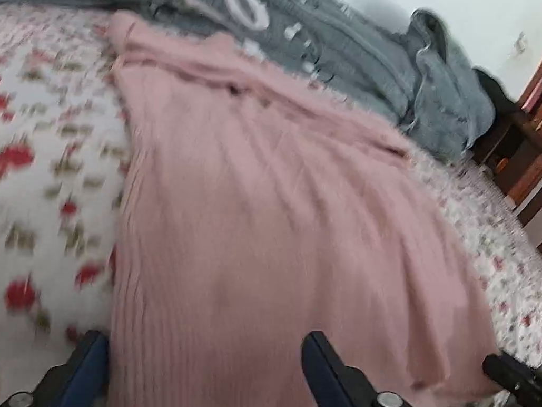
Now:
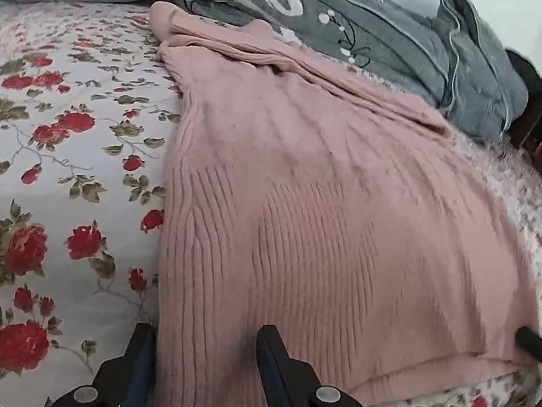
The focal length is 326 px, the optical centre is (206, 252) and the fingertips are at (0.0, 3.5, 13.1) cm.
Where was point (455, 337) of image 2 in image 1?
[405, 372]
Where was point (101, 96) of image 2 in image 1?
[44, 125]
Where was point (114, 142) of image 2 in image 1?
[52, 181]
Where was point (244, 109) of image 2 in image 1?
[192, 140]
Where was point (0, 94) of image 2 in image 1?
out of view
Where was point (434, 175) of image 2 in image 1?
[390, 207]
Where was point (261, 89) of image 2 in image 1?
[214, 115]
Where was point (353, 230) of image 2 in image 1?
[303, 272]
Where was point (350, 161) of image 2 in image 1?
[304, 195]
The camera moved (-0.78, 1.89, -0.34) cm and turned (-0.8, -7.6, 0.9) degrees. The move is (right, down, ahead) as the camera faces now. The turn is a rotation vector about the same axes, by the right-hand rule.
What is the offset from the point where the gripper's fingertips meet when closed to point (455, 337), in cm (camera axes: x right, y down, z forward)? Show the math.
Match in image 1: (405, 372)
Lens distortion: too large to triangulate
Depth by eye ≈ 14.5 cm
Right of the camera ≈ 14.7 cm
Down from the camera ≈ 5.0 cm
From the fingertips = (right, down, depth) − fingertips = (14.7, 5.0, 14.5) − (0.0, 3.5, 13.1) = (14.7, 1.5, 1.4) cm
Between the fingers? no
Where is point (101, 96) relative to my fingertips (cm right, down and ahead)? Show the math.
Match in image 1: (44, 125)
Lens distortion: noticeable, but triangulation still works here
Corrected for the turn = (44, 125) rotated by (0.8, 7.6, -0.9) degrees = (92, 129)
Parallax in y = 129 − 96 = 33 px
Pixels from centre = 129 − 252 = -123 px
Depth = (focal length × move down − pixels from centre × move ahead) ÷ parallax = (326 × 1.89 − (-123) × (-0.34)) ÷ 33 = (616.14 − 41.82) ÷ 33 = 574.32 ÷ 33 = 17.4 cm
Right of the camera ≈ -6.4 cm
Down from the camera ≈ -9.5 cm
From the fingertips = (right, down, depth) − fingertips = (-6.4, -9.5, 17.4) − (0.0, 3.5, 13.1) = (-6.4, -13.0, 4.3) cm
Between the fingers? no
